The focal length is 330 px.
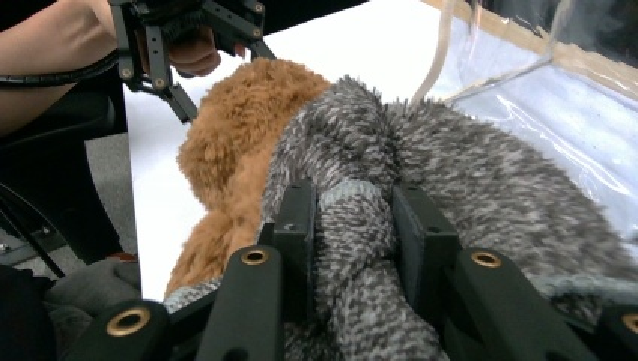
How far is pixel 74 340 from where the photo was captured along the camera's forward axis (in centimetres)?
29.1

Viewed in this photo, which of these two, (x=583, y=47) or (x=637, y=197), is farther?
(x=583, y=47)

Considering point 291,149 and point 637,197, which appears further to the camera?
point 637,197

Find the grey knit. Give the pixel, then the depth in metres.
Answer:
[467,166], 0.115 metres

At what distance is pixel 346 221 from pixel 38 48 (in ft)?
1.23

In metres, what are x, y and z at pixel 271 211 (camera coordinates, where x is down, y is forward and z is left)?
(0.011, 0.114, 0.016)

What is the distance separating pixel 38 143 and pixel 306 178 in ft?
1.36

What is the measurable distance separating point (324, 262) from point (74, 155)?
47.8 cm

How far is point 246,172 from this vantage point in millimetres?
185

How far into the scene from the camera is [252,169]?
18.3 cm

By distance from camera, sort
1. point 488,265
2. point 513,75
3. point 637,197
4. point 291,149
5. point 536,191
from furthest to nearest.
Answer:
1. point 513,75
2. point 637,197
3. point 291,149
4. point 536,191
5. point 488,265

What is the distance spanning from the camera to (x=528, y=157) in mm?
109

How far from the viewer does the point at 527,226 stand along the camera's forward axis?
90mm

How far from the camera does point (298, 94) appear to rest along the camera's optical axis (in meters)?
0.21

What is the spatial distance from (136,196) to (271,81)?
215 millimetres

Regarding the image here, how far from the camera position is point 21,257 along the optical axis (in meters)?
1.16

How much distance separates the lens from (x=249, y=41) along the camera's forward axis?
24.6 cm

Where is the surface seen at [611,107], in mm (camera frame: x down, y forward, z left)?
(-75, 332, -300)
